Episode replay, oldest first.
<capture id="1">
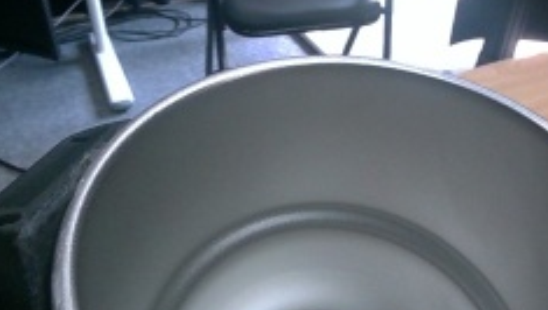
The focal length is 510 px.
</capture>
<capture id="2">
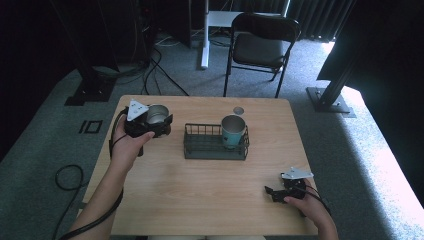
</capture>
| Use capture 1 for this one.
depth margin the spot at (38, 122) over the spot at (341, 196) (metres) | 1.4 |
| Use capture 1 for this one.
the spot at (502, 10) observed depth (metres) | 1.5 |
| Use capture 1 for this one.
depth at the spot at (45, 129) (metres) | 1.5 |
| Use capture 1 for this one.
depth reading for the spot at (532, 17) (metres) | 1.5 |
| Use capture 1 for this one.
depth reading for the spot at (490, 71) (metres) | 0.6 |
